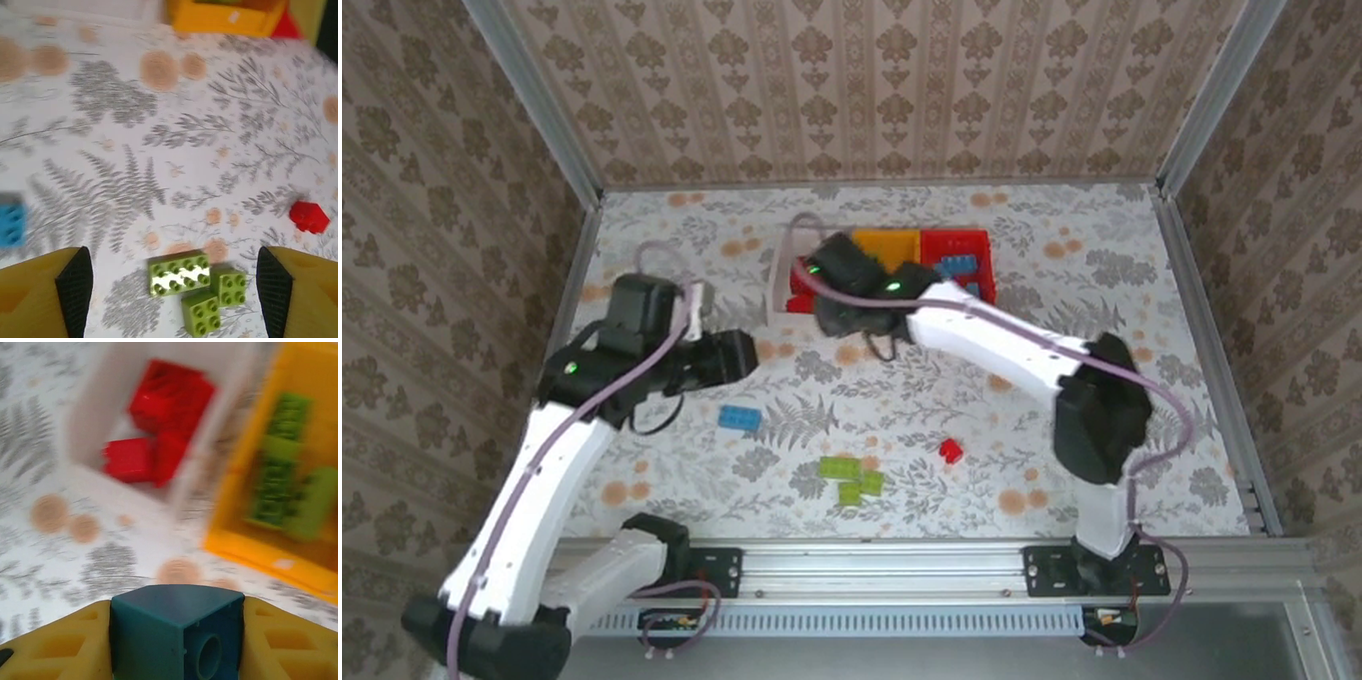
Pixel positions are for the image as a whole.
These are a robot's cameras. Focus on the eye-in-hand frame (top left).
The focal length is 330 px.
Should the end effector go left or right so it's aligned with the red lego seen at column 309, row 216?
right
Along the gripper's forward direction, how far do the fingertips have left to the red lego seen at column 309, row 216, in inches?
approximately 9.0 inches
